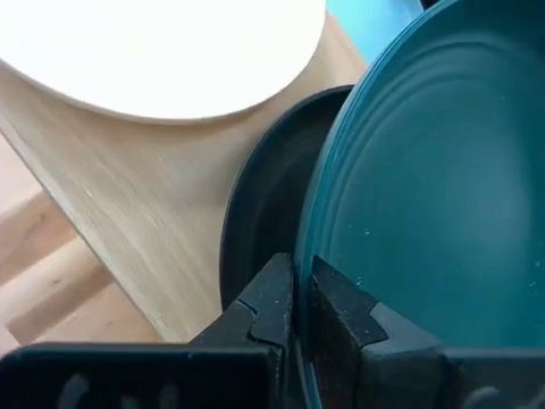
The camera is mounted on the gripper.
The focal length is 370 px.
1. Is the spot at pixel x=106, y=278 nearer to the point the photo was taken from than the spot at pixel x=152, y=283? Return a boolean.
False
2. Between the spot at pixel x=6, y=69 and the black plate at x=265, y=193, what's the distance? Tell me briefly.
roughly 12.1 cm
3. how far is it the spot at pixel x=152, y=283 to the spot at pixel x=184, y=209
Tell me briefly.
About 3.5 cm apart.
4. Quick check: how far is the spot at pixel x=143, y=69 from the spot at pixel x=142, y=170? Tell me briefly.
It comes to 4.5 cm.
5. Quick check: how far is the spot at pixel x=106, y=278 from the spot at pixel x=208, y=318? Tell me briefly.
It's about 15.4 cm.
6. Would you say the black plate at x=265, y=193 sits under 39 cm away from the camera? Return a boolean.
True
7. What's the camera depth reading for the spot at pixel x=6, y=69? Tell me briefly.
14.9 cm or so.
